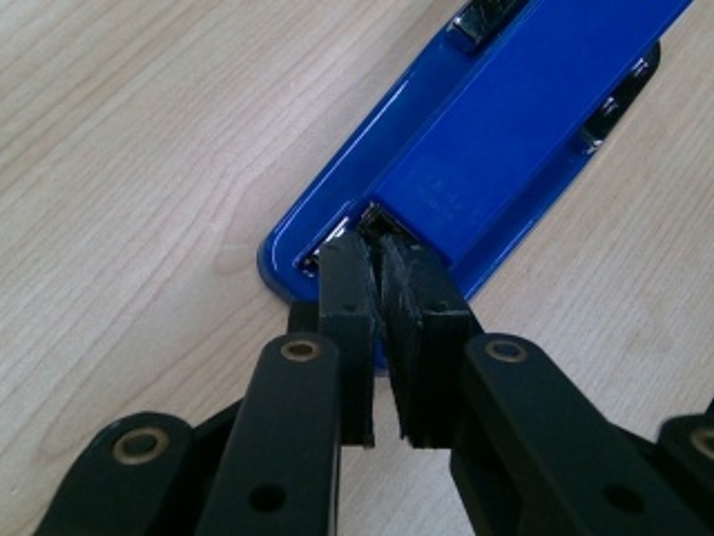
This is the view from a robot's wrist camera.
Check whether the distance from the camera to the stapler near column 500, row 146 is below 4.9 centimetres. nope
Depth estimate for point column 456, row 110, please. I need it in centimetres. 11.5 centimetres
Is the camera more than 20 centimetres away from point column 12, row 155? nope
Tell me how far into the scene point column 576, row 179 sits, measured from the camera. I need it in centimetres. 15.1 centimetres
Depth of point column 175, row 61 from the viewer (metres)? 0.133 metres
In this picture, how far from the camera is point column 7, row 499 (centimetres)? 10.4 centimetres
